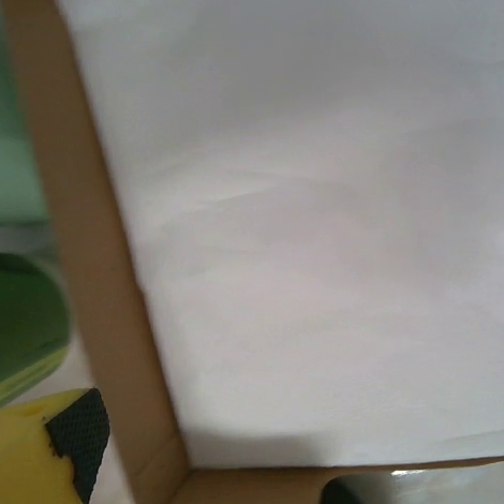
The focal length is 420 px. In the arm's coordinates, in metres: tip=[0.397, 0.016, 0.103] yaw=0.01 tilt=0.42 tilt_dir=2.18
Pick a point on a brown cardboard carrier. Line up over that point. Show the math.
Brown cardboard carrier: pixel (106, 295)
Where the gripper would land: (357, 318)
Error right in the image ≈ -0.099 m
Error up in the image ≈ 0.010 m
Image right, in the arm's axes = (cos(yaw), sin(yaw)) = (cos(0.01), sin(0.01)) = (1.000, 0.010)
Image up, in the arm's axes = (-sin(yaw), cos(yaw)) = (-0.010, 1.000)
Move = error right × image right + error up × image up = -0.099 × (1.000, 0.010) + 0.010 × (-0.010, 1.000) = (-0.099, 0.009) m
New position = tip + move = (0.397, 0.016) + (-0.099, 0.009) = (0.298, 0.025) m
Distance to move = √((-0.099)² + 0.009²) = 0.099 m
Lined up before the move (within 0.02 m)? 0.099 ≥ 0.02, so no
